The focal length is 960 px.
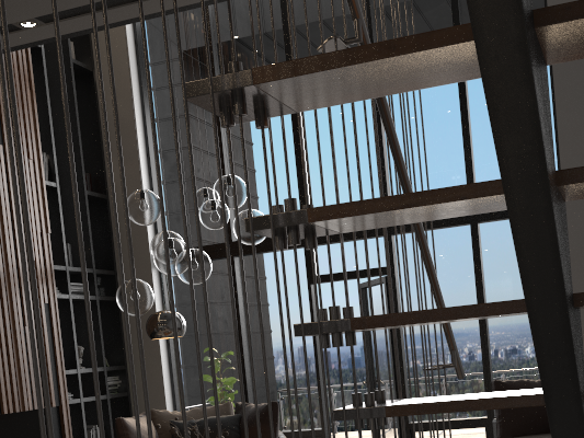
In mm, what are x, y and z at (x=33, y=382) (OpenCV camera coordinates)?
(-2308, 1444, 8455)

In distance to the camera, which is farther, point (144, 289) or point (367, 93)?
point (144, 289)

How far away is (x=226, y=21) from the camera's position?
10648 mm

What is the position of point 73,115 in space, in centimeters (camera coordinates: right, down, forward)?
(-224, -103, 1029)

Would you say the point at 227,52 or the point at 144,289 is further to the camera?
the point at 227,52

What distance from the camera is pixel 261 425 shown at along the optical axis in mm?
8028

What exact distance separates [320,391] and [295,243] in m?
7.93

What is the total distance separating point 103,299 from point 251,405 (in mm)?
2514

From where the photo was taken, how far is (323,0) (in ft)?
33.8

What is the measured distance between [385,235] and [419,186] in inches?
276

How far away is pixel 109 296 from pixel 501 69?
931 centimetres

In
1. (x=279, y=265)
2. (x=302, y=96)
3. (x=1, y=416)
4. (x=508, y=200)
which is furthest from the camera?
(x=279, y=265)

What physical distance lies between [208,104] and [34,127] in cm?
769

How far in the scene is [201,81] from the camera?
5.99 ft

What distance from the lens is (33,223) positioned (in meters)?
8.88

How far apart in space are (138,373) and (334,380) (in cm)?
1792

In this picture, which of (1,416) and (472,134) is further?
(472,134)

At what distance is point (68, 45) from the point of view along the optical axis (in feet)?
34.1

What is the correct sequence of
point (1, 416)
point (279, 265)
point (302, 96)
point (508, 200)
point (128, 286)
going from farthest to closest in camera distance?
point (279, 265) → point (1, 416) → point (128, 286) → point (302, 96) → point (508, 200)

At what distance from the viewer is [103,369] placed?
32.5 ft

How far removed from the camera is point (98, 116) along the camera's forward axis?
1071cm

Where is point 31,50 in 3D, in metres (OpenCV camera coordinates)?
(-2.55, -1.60, 9.92)

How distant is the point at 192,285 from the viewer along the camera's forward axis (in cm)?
165
